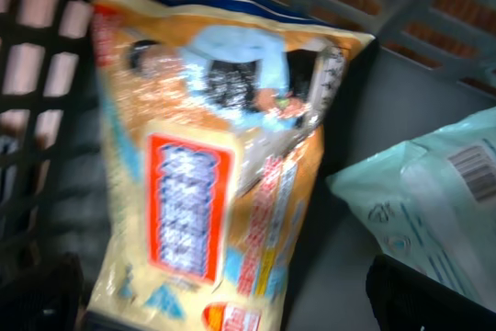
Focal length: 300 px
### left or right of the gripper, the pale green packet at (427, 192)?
right

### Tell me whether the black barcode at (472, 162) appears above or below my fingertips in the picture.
above

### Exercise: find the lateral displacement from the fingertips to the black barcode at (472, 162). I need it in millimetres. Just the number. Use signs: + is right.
118

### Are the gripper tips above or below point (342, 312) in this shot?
above

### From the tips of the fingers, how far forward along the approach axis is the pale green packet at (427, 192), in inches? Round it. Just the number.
2

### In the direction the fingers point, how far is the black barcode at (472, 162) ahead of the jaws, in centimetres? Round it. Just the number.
6

